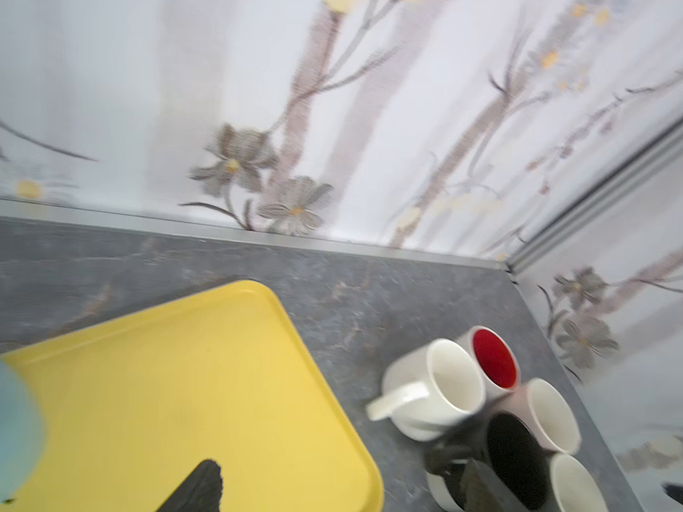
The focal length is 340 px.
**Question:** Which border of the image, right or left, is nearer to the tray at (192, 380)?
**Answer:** Left

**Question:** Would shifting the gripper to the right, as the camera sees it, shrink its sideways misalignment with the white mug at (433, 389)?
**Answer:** Yes

